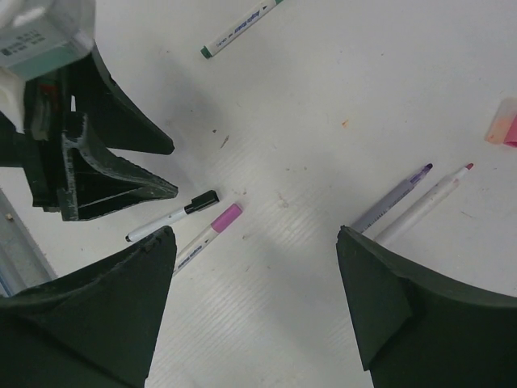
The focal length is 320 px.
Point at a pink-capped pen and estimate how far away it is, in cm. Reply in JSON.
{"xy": [224, 220], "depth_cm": 30.0}
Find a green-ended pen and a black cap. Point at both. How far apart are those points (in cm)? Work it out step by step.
Green-ended pen: at (212, 48), depth ≈ 32.9 cm
Black cap: at (208, 198), depth ≈ 30.3 cm
Offset across the image ≈ 15.8 cm
Depth offset = 32.9 - 30.3 = 2.6 cm
Straight-line distance = √(offset across the image² + depth offset²) = √(15.8² + 2.6²) = 16.0 cm
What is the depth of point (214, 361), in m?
0.293
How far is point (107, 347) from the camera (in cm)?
8.2
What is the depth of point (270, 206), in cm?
30.2
